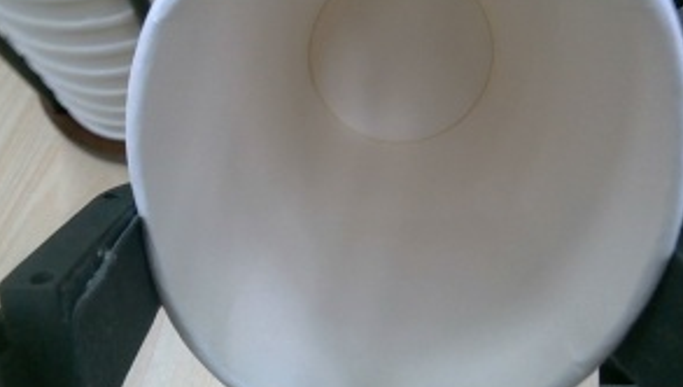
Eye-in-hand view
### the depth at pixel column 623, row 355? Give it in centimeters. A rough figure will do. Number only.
8

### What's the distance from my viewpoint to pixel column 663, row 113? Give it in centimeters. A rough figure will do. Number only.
7

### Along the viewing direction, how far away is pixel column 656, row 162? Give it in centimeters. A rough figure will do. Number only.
7

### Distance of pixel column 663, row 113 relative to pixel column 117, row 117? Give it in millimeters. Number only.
200

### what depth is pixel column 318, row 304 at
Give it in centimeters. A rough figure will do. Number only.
9

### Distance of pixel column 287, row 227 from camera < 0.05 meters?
Nope.

